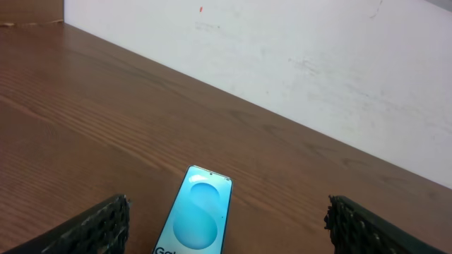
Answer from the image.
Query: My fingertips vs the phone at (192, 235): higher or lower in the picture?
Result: higher
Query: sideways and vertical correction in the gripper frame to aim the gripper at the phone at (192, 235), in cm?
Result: left 3.8 cm, then down 14.3 cm
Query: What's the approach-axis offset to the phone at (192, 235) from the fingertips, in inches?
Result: 4.0 in
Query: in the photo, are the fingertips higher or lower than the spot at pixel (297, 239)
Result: higher
